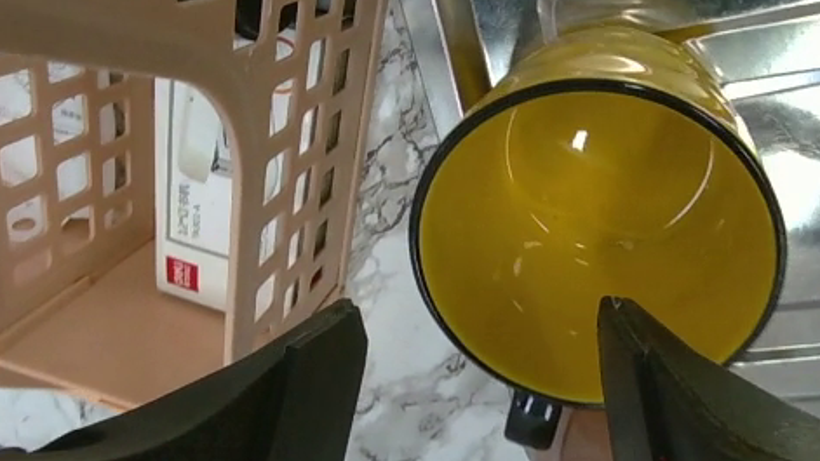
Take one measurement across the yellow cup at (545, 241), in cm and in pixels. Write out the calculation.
Real size: about 8.5 cm
Edges: (424, 293), (755, 151)
Size in pixels = sqrt((755 - 424)^2 + (293 - 151)^2) = 360 px
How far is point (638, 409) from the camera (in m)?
0.11
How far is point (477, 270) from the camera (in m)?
0.19
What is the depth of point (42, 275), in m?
0.22
